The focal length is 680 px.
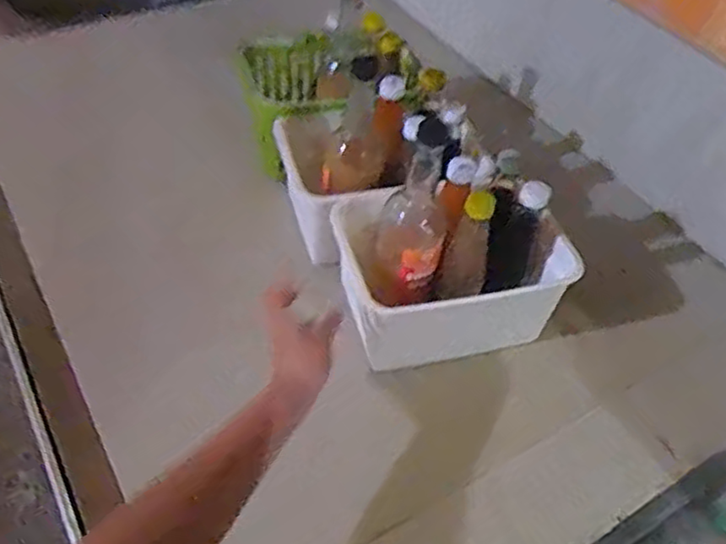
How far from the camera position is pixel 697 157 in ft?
3.306

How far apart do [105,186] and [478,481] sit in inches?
22.95

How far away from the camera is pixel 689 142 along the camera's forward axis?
39.91 inches

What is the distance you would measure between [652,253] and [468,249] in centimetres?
36.3

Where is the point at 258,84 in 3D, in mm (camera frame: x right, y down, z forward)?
(-159, -287, 1034)

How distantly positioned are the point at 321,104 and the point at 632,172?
0.517 m

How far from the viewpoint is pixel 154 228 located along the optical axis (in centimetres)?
85.9

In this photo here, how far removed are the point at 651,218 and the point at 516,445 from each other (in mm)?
477

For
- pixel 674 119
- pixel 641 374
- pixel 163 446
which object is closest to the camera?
pixel 163 446

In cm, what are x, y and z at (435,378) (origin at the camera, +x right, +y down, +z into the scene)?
(8.6, 12.7, 81.1)

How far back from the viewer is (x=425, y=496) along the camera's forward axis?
2.348 ft

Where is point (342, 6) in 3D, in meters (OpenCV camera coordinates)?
(-0.028, -0.357, 0.911)

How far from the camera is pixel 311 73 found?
1.040 metres

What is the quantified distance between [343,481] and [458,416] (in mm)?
164

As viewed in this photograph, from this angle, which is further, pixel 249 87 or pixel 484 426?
pixel 249 87

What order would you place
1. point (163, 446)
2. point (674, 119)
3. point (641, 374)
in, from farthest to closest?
1. point (674, 119)
2. point (641, 374)
3. point (163, 446)

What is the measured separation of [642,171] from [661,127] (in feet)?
0.238

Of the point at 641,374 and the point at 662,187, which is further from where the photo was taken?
the point at 662,187

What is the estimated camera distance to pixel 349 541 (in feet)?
2.186

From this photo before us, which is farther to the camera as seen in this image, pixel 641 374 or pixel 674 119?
pixel 674 119

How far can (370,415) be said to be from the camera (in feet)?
2.478

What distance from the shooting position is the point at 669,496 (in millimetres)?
745

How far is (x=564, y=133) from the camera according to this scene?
45.11 inches
